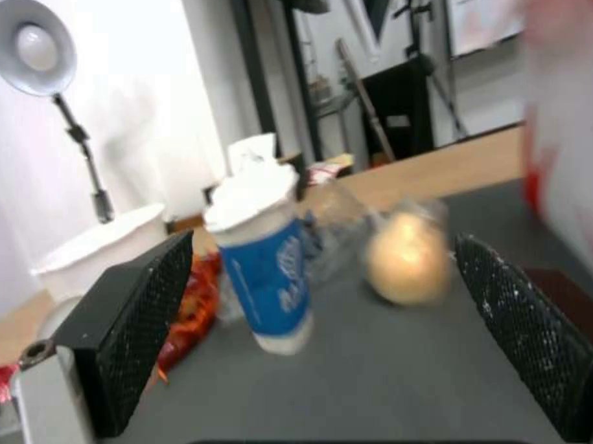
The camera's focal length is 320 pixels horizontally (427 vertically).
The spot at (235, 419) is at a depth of 27 centimetres.
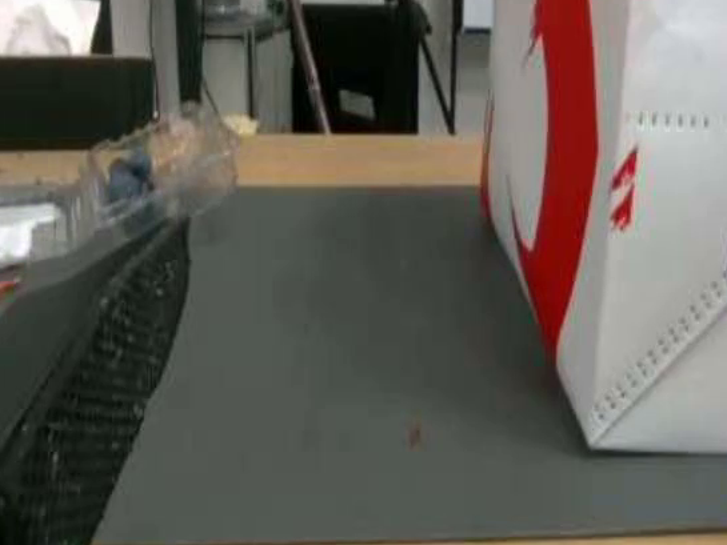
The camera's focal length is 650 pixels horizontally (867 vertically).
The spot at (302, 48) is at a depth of 263 centimetres.
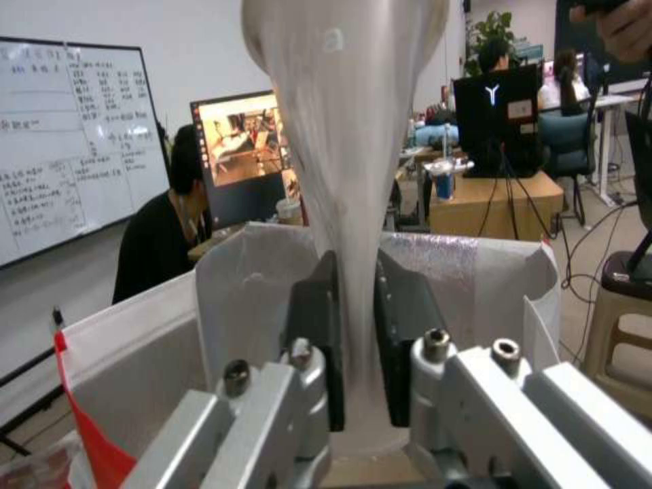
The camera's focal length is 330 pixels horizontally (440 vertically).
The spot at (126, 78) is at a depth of 227 centimetres.
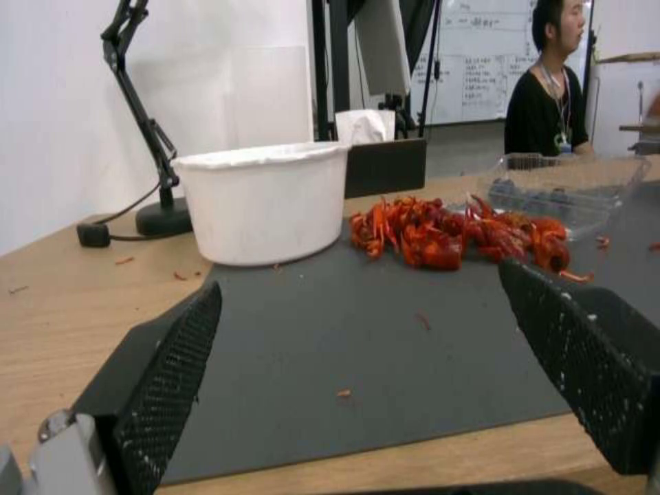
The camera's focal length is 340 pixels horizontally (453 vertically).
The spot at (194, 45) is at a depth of 68 centimetres.
